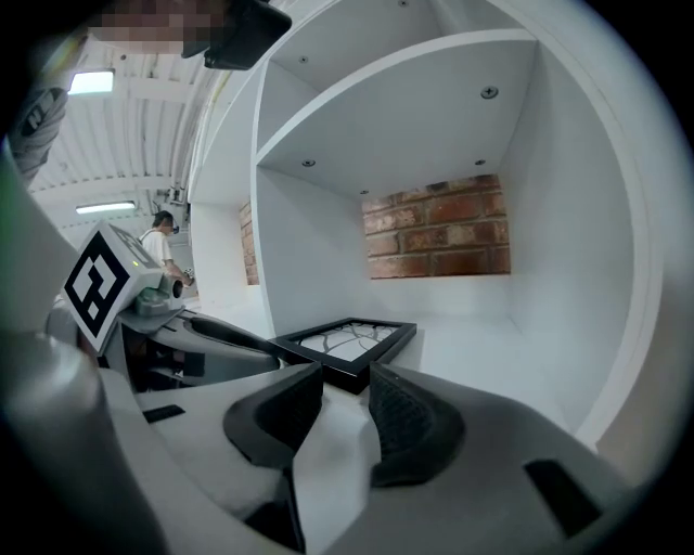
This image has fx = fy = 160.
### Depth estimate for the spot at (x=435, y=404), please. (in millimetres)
50 millimetres

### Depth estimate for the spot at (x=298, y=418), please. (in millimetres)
73 millimetres

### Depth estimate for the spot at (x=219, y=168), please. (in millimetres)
482 millimetres

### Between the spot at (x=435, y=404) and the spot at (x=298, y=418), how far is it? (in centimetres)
7.2 centimetres

